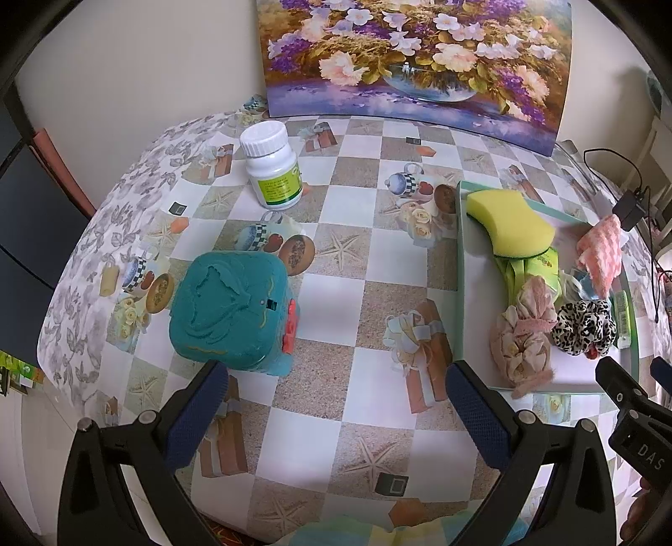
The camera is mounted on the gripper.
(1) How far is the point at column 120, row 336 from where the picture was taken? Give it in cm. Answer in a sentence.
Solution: I'd say 23.7 cm.
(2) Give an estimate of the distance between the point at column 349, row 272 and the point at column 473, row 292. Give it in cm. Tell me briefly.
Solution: Looks like 12.8 cm.
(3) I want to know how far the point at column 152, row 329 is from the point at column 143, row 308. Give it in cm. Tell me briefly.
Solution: Close to 3.5 cm.
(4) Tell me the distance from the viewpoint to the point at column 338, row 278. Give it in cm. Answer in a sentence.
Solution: The point at column 338, row 278 sits about 25.4 cm away.
